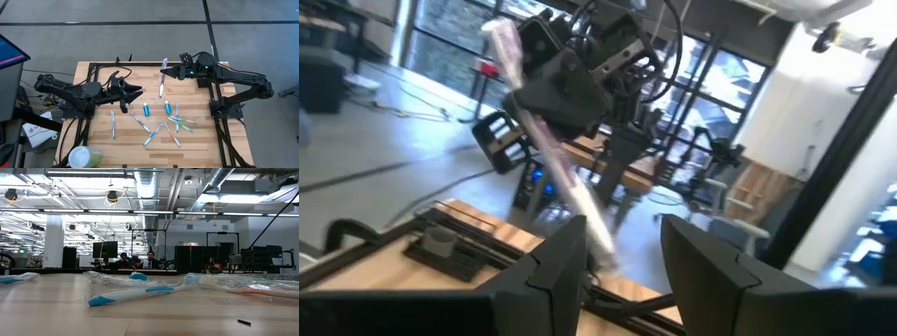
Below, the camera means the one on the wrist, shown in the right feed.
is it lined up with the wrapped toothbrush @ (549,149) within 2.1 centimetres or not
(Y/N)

N.

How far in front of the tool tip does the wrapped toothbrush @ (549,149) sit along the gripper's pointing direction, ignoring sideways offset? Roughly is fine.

4 inches.

